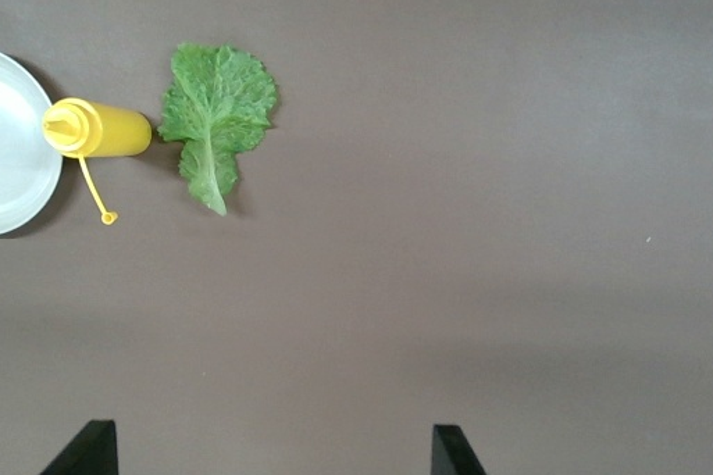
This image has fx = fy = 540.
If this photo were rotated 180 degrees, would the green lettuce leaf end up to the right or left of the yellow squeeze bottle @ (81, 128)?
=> Left
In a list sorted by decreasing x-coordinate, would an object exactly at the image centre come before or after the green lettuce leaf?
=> Before
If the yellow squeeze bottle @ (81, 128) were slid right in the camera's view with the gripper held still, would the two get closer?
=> Yes
